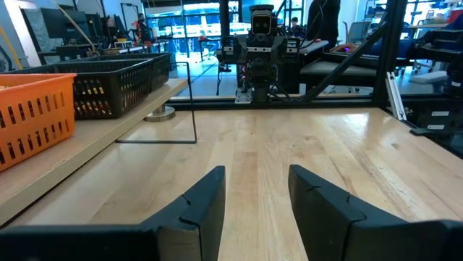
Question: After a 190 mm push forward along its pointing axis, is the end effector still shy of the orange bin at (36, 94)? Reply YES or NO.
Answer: NO

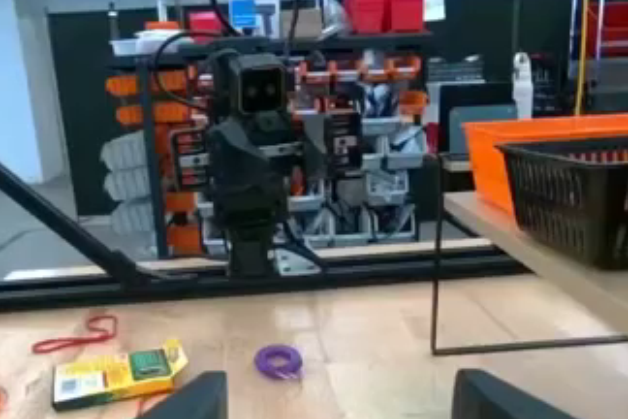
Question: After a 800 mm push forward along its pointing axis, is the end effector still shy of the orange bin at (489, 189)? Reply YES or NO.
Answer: NO

